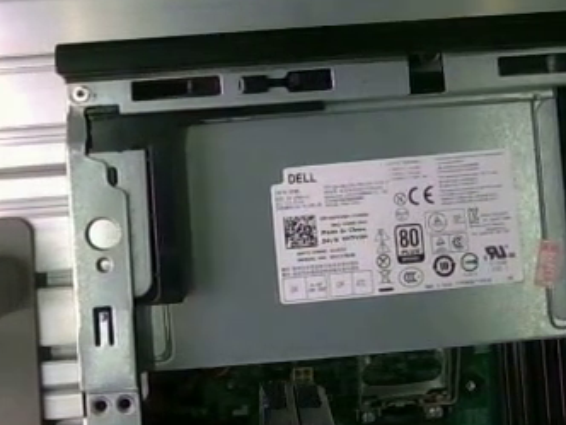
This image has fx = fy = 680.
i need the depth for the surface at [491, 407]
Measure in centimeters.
36.6
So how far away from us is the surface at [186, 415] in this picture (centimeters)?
35.6
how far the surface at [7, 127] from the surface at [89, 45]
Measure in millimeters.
191
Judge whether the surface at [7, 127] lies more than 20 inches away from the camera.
No.
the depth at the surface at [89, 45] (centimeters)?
19.4
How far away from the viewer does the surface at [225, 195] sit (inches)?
8.3
